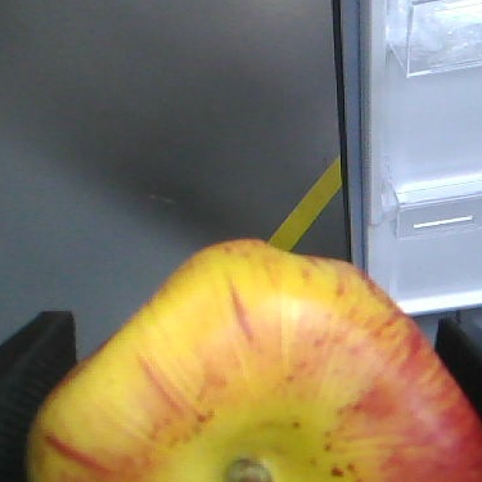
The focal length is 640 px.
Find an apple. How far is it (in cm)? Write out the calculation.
Location: (270, 396)
Opposite edges: (59, 385), (456, 385)
Size in the image = 456 - 59 = 397 px
True size ≈ 5.7 cm
Distance from the camera = focal length · true size / size in the image = 640 · 5.7 / 397 = 9.2 cm
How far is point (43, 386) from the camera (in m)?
0.095
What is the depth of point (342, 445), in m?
0.087
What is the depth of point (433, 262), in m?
0.994
